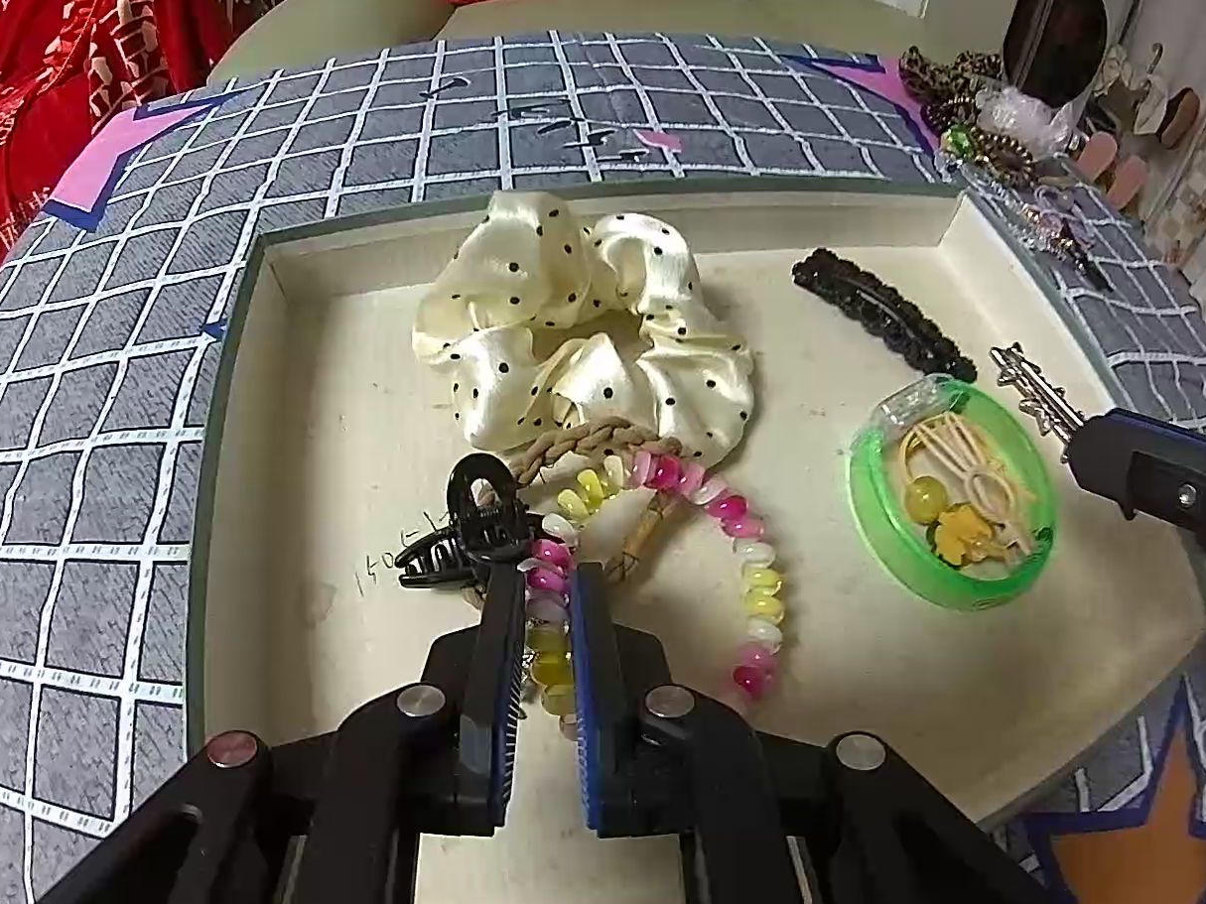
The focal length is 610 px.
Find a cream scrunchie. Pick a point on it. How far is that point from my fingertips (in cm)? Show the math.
Where the fingertips would meet: at (547, 584), depth ≈ 13.1 cm
Cream scrunchie: at (528, 272), depth ≈ 15.2 cm
Ahead = object depth - fingertip depth = 15.2 - 13.1 = 2.1 cm
Right of the fingertips ≈ -0.5 cm
Down from the fingertips ≈ -7.3 cm
Total distance = sqrt(ahead^2 + right^2 + down^2) = sqrt(2.1^2 + (-0.5)^2 + (-7.3)^2) = 7.6 cm
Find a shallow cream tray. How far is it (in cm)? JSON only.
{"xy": [330, 442], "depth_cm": 17.5}
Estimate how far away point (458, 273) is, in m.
0.15
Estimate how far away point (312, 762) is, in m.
0.07
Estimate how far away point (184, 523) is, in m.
0.16
